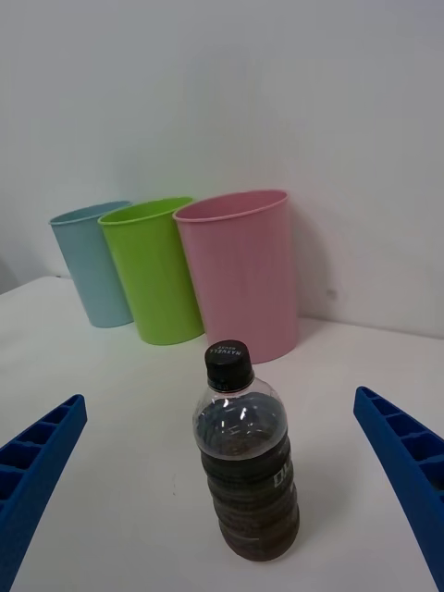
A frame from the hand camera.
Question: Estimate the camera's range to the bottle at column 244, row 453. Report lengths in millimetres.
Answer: about 239 mm

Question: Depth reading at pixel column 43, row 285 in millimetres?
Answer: about 1094 mm

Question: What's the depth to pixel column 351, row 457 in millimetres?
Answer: about 361 mm

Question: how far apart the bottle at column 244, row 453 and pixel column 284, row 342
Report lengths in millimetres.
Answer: about 309 mm

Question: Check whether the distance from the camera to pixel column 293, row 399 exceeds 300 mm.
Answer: yes

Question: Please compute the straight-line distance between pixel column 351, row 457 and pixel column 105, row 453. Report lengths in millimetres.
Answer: about 274 mm

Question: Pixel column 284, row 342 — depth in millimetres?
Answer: about 534 mm

